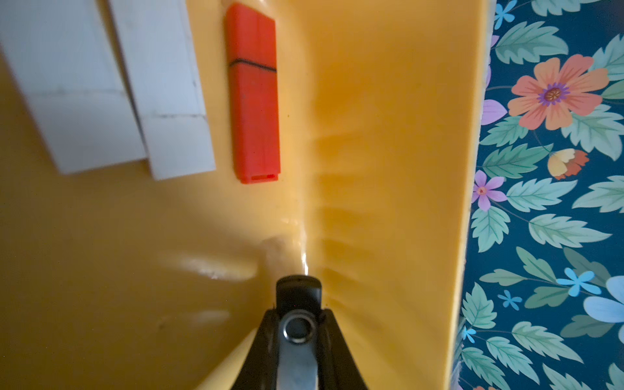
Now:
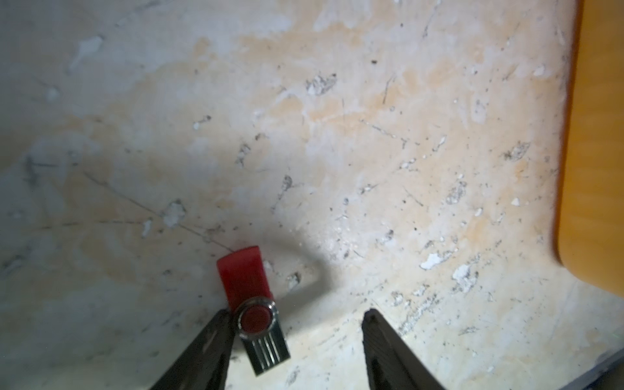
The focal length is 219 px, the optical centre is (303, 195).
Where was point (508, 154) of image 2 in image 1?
out of view
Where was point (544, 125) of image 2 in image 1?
out of view
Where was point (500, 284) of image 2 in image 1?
out of view
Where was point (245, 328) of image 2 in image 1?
moved
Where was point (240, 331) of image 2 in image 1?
on the gripper
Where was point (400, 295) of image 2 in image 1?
out of view
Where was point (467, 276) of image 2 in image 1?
out of view
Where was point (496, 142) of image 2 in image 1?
out of view
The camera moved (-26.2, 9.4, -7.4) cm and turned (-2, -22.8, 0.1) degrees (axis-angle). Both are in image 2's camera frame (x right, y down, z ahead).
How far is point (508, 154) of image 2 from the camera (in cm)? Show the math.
In image 1: out of view, so can't triangulate
Depth ~ 13.7 cm
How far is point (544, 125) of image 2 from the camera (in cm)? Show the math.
In image 1: out of view, so can't triangulate
Depth ~ 14.3 cm
